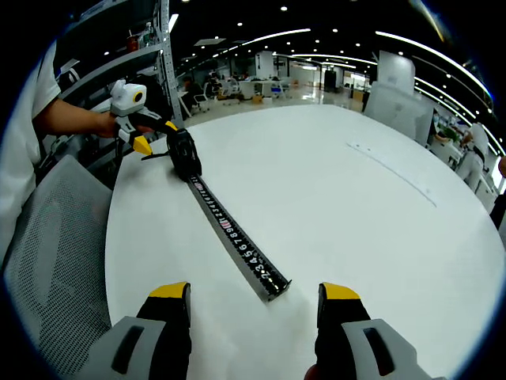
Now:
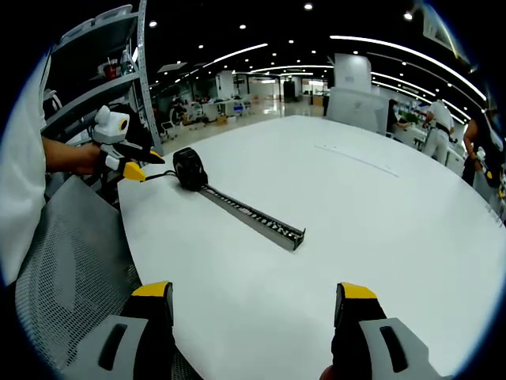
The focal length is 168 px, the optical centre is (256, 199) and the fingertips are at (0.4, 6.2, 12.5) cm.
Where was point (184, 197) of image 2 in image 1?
[170, 185]
